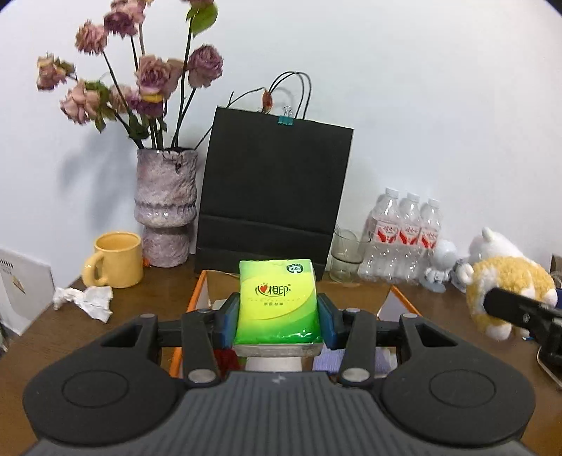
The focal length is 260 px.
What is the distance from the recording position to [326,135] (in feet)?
1.446

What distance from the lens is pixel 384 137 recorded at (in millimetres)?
548

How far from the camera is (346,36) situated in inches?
18.23

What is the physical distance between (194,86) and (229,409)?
1.419 ft

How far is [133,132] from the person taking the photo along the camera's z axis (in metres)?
0.402

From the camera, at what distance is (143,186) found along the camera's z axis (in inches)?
17.47

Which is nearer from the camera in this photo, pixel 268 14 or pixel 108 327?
pixel 108 327

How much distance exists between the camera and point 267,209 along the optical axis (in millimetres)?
480

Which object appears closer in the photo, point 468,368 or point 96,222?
point 468,368

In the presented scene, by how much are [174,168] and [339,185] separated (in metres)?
0.303

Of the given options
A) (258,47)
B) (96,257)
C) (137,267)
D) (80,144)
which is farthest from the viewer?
(80,144)

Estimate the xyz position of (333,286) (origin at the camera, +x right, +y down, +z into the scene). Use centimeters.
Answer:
(9.0, 8.6, 42.7)

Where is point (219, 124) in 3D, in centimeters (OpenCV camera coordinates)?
(-10.7, -19.7, 43.0)

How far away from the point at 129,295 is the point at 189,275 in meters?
0.138

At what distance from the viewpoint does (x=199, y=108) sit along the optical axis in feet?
1.682

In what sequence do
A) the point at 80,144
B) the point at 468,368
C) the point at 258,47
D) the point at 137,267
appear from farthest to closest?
the point at 80,144 > the point at 258,47 > the point at 137,267 > the point at 468,368

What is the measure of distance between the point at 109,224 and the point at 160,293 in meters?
0.313

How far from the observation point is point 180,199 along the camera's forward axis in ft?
1.553

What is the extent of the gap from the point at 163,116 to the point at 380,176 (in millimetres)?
482

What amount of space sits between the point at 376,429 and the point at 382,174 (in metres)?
0.611

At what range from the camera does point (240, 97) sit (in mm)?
458

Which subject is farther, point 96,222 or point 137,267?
point 96,222

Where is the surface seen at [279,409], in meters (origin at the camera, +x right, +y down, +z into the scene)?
(0.000, 0.038, 0.048)
